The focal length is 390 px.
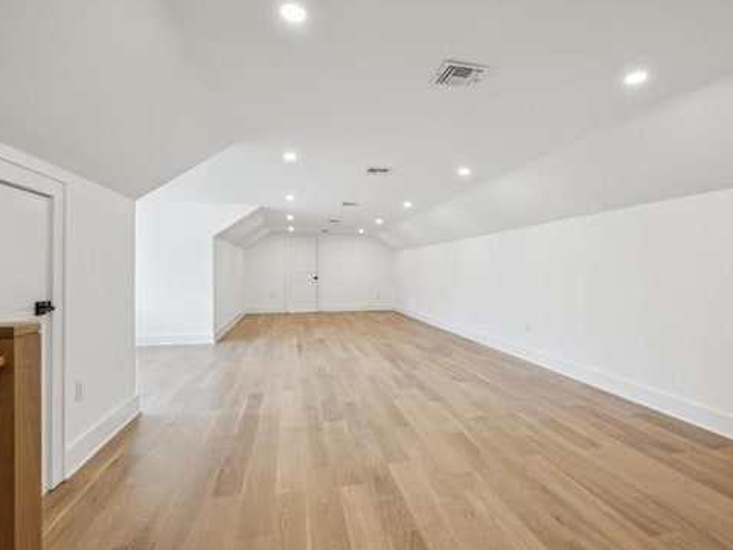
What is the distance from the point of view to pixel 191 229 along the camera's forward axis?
6.64 meters

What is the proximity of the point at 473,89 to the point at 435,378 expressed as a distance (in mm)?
3043

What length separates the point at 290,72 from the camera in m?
2.26

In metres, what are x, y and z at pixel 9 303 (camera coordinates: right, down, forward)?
(-1.71, 0.14, 2.08)

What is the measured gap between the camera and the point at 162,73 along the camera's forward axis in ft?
7.06

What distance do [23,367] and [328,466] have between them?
1.83 meters

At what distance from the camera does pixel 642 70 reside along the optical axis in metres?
1.98

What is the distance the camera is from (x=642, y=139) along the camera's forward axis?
269 centimetres

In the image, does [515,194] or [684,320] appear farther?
[515,194]

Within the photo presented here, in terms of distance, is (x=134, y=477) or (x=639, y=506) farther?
(x=134, y=477)

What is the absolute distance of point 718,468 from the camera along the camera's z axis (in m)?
2.15

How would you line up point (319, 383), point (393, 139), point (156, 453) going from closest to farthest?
point (156, 453), point (393, 139), point (319, 383)

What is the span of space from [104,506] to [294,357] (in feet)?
11.6

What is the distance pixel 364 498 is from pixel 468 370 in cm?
282

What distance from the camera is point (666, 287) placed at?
121 inches

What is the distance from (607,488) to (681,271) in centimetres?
197

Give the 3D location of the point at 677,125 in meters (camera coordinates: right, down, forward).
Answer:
(2.10, -1.01, 2.41)

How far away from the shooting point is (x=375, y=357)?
5.49 metres

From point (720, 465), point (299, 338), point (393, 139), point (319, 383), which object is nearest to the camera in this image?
point (720, 465)

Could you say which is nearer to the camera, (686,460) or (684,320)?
(686,460)

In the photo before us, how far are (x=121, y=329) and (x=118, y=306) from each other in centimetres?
19

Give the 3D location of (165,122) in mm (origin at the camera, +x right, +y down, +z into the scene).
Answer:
(-1260, -975, 2616)

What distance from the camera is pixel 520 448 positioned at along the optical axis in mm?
2537
